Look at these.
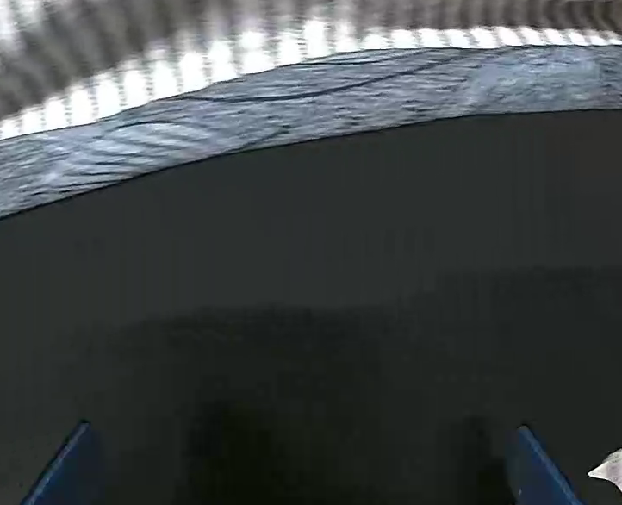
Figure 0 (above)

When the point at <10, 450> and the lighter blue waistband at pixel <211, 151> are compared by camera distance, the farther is the lighter blue waistband at pixel <211, 151>.
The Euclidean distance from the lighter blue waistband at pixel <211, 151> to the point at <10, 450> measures 140 millimeters.
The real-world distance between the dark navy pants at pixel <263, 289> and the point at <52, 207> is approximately 95 millimeters.
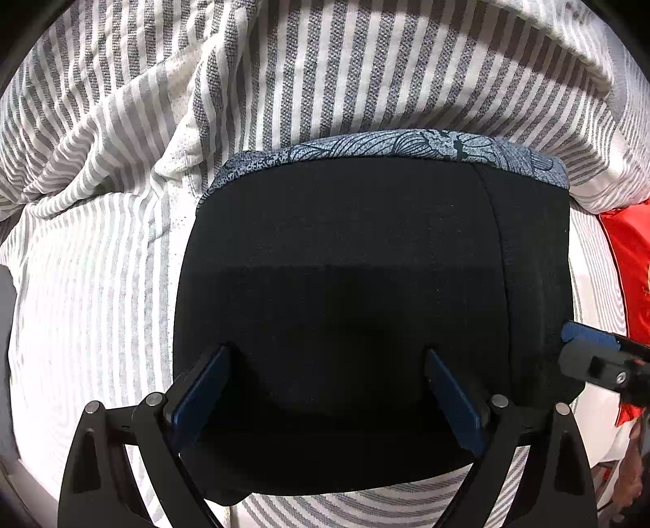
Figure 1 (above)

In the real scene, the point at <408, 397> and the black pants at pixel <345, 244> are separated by 77 millimeters, point to point.
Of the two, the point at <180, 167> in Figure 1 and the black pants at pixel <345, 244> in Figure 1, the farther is the point at <180, 167> in Figure 1.
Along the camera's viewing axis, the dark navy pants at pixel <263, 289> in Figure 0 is 188 millimeters out.
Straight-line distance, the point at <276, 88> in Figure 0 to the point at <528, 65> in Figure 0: 117 millimeters.
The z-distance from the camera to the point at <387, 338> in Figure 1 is 106 millimeters.
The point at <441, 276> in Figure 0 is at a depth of 188 millimeters.
